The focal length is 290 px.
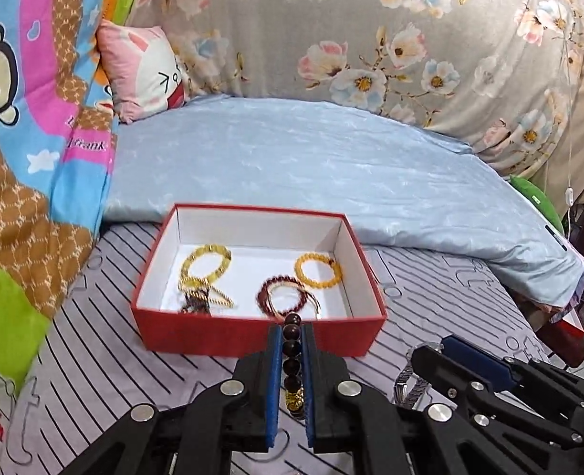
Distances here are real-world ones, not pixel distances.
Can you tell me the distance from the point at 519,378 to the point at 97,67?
1.037 metres

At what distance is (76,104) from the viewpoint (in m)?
0.451

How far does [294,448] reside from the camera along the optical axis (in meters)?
0.199

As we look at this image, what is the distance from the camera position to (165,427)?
6.3 centimetres

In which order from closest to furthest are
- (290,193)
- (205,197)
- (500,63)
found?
(205,197), (290,193), (500,63)

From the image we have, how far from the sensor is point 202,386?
0.765 ft

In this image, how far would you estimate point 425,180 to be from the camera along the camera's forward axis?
684 millimetres

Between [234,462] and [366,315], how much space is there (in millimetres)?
193

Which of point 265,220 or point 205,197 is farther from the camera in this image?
point 205,197

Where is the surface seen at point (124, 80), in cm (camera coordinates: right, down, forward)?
(-48.5, -46.6, 66.6)

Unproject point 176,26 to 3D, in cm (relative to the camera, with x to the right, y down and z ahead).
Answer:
(-42.4, -79.6, 82.6)

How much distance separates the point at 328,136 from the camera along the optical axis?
32.55 inches

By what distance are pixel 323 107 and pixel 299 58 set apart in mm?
215

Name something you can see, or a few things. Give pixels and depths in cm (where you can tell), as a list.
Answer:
- pink pillow (142, 71): 69.7 cm
- dark bead bracelet (291, 360)
- red box (257, 332): 24.0 cm
- pale blue quilt (314, 169): 58.9 cm

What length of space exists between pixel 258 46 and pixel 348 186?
741 millimetres

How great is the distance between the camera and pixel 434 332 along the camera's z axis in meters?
0.324

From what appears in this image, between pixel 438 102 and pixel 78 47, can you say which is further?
pixel 438 102

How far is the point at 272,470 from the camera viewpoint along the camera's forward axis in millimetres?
180
